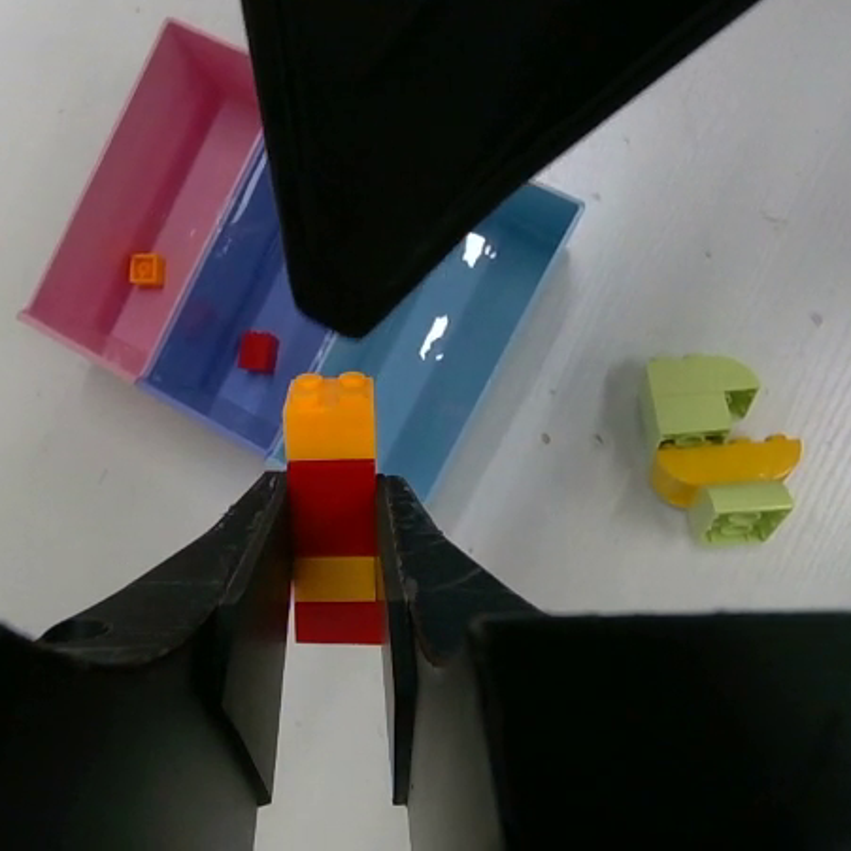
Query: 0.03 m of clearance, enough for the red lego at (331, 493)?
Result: yes
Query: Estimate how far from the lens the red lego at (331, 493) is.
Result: approximately 13.4 cm
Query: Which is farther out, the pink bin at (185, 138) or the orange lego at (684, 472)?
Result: the pink bin
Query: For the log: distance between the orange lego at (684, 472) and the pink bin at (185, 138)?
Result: approximately 31.7 cm
